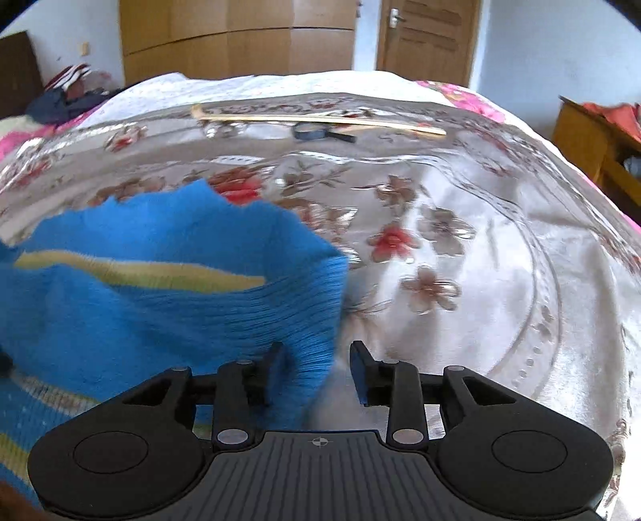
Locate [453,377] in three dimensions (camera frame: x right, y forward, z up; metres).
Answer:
(0.040, 0.081, -0.031)

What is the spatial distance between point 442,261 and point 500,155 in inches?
12.07

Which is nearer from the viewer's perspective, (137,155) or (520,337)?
(520,337)

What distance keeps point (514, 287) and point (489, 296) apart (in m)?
0.03

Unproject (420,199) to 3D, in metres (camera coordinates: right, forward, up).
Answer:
(0.086, 0.246, 0.067)

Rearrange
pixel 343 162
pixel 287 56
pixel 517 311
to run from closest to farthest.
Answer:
pixel 517 311, pixel 343 162, pixel 287 56

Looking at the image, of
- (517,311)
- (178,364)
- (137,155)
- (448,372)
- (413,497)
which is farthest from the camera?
(137,155)

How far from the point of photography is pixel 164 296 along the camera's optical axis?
0.17m

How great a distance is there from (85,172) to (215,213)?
0.35m

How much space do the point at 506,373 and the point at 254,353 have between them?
0.14 m

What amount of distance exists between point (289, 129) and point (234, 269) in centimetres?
34.6

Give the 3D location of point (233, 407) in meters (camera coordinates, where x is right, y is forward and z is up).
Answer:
(-0.022, 0.067, -0.033)

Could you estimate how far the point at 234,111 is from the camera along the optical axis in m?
0.49

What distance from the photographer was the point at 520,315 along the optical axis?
16.5cm

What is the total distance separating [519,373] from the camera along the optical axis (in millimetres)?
138

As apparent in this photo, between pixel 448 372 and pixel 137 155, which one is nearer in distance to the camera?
pixel 448 372

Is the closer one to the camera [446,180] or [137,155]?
[446,180]

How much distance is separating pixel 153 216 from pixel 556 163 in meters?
0.72

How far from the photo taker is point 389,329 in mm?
167

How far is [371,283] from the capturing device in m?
0.19

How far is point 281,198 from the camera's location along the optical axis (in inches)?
10.37

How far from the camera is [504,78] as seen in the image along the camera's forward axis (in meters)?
1.68

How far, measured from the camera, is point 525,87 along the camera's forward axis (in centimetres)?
147.4
